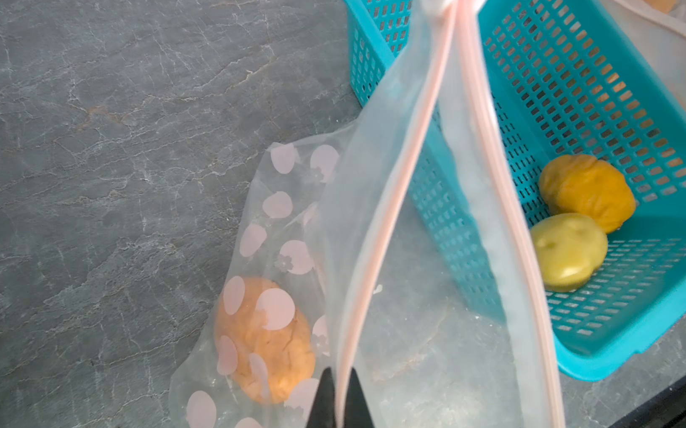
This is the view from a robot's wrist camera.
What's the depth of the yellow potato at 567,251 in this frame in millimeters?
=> 246
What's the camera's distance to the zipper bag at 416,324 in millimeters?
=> 261
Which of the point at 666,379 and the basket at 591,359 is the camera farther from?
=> point at 666,379
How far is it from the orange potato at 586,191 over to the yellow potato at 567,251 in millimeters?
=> 84
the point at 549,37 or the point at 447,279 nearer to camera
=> point at 447,279
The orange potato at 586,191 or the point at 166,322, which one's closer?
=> point at 166,322
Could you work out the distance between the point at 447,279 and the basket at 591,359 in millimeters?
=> 123
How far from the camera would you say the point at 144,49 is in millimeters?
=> 294
